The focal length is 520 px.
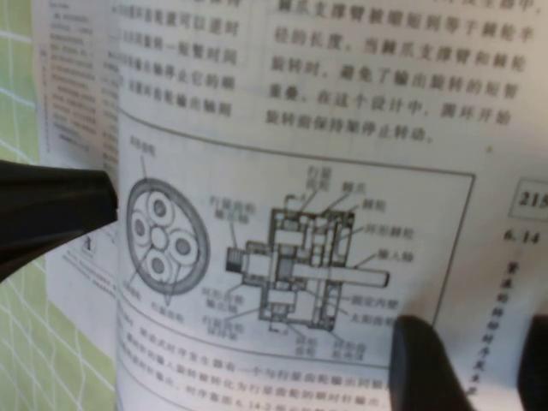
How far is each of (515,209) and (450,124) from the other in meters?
0.023

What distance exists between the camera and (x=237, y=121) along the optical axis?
118 millimetres

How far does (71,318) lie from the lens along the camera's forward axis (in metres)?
0.344

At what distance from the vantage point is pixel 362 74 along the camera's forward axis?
10.7cm

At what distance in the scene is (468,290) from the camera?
0.383ft

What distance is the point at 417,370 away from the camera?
9.3cm

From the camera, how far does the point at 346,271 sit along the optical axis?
0.121m

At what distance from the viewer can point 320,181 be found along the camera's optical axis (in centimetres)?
11.6

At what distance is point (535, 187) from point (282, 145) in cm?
5.4

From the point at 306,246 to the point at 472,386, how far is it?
0.052 metres

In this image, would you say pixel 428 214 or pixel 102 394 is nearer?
pixel 428 214

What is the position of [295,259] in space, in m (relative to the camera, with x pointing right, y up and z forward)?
(0.006, -0.010, 0.123)

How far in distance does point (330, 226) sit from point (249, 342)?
38 millimetres

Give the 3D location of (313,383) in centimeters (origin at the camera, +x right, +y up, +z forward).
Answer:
(1.0, -4.2, 13.1)

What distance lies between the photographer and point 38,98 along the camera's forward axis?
320 millimetres

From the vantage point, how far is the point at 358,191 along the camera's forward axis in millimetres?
115

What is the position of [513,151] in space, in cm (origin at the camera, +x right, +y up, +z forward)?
(4.9, 1.3, 10.6)

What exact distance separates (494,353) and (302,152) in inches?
2.52

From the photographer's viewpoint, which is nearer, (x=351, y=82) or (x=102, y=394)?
(x=351, y=82)

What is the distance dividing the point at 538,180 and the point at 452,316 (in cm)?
3.5
